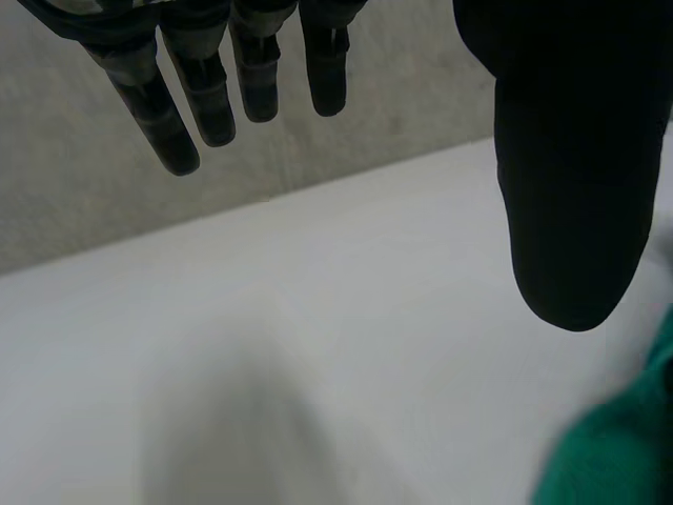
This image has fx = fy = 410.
In three-dimensional space, how far apart are pixel [42, 337] and pixel [443, 368]? Tell me briefly.
Straight line: 39.5 cm.
In three-dimensional space, how far apart are pixel [412, 448] and pixel [448, 366]? Tell me briefly.
Straight line: 7.9 cm.
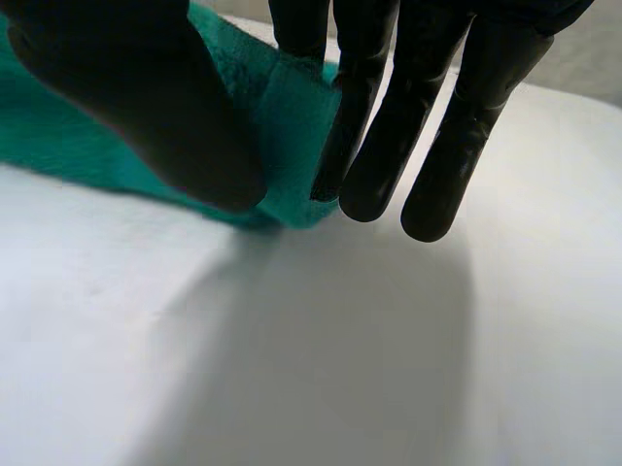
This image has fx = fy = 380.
In three-dimensional space, how far apart are pixel [604, 60] and pixel [602, 73]? Tell me briefly.
Straight line: 1.7 cm.
In three-dimensional space, how far apart are pixel [563, 71] and pixel [268, 16]? Tell me briefly.
Straight line: 46.2 cm.
